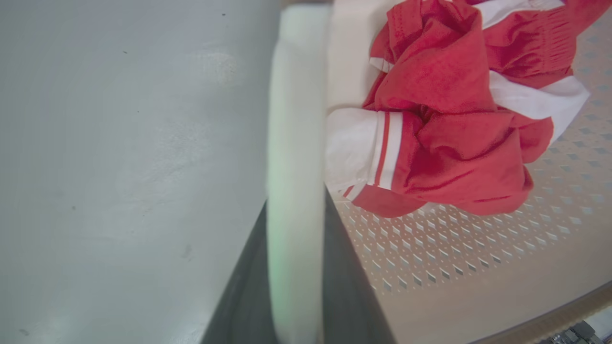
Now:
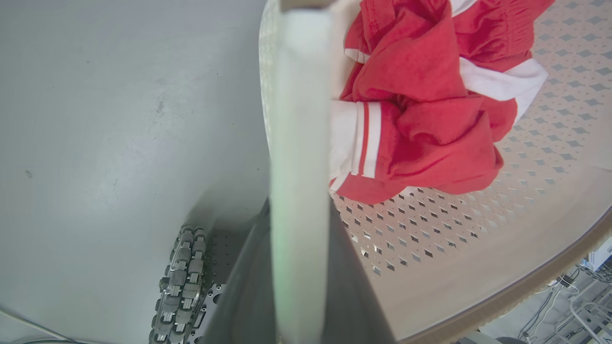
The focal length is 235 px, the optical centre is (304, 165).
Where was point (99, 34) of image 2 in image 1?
[85, 163]
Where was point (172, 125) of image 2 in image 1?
[207, 264]
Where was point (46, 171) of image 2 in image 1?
[56, 321]
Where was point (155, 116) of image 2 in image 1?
[181, 258]
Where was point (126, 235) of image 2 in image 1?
out of view
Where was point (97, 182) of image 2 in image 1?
[118, 328]
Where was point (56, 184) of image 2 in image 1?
[71, 331]
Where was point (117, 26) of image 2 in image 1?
[110, 150]
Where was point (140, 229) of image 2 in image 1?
out of view
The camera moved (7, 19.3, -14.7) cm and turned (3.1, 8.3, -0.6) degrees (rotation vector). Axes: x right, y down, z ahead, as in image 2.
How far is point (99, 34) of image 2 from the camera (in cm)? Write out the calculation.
In image 1: (85, 163)
Lens distortion: too large to triangulate
Estimated depth ≈ 31.9 cm
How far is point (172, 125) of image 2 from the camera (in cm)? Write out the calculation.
In image 1: (207, 264)
Lens distortion: small
With the camera's turn undone = (207, 264) rotated by (-3.1, -8.3, 0.6) degrees = (160, 286)
Shift in y = 286 - 125 = 161 px
Pixels from centre = 286 - 165 = 121 px
Depth = (focal length × move down - pixels from centre × move ahead) / shift = (235 × 19.3 - 121 × (-14.7)) / 161 = (4535.5 - (-1778.7)) / 161 = 6314.2 / 161 = 39.2 cm
